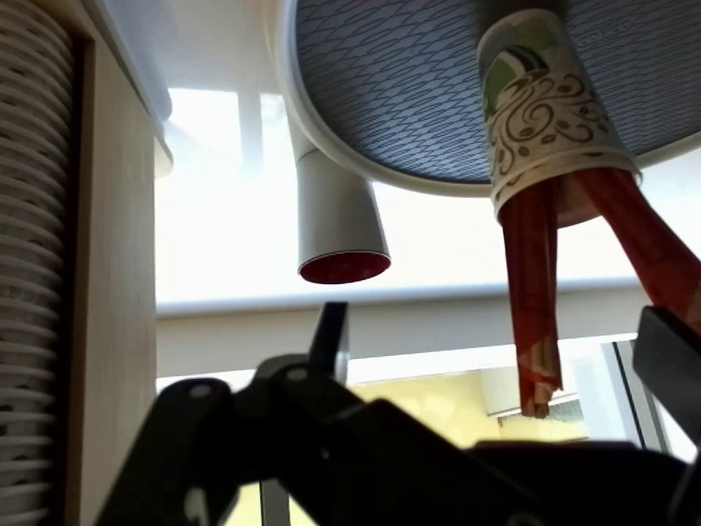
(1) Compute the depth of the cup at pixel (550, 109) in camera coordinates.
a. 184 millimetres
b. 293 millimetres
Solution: b
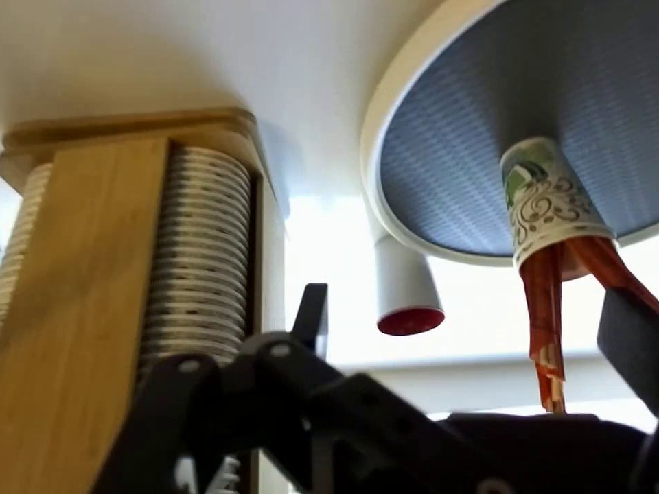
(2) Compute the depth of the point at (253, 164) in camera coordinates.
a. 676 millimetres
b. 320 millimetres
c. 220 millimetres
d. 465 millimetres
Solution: d
